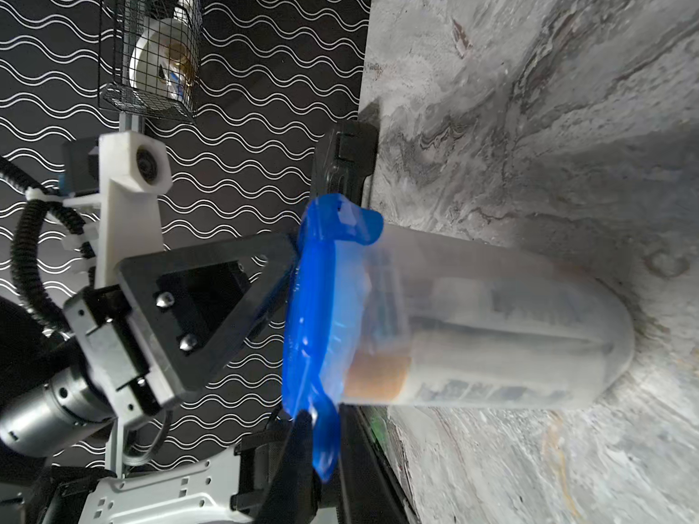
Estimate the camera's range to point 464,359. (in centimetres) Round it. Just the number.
11

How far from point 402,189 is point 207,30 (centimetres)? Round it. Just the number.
46

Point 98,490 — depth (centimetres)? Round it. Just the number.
33

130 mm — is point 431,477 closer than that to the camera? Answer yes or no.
No

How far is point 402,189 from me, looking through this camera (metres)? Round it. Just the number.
0.36

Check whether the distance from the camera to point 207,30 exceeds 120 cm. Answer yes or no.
No

